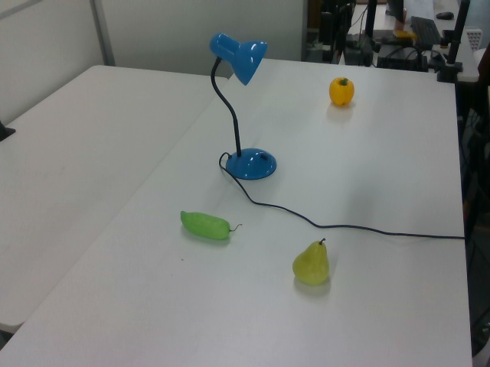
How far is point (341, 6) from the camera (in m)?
0.985
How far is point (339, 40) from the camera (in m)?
1.070
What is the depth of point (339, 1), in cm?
95.3
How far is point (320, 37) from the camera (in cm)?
96.7
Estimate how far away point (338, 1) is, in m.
0.953
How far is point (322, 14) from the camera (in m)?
0.948
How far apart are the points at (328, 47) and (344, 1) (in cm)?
9.2
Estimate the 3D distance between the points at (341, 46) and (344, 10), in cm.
9.0
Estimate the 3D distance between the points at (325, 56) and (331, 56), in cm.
1.2
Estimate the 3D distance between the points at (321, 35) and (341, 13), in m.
0.077
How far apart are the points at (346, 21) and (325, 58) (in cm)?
9.9
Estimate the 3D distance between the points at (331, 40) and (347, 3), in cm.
8.1
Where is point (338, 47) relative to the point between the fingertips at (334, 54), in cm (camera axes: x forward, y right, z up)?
3.1, 1.5, 2.6
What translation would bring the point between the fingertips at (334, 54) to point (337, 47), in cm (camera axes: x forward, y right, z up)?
3.3, 1.3, 2.5
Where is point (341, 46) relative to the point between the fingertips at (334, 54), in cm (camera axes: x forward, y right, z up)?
2.7, 2.1, 2.7
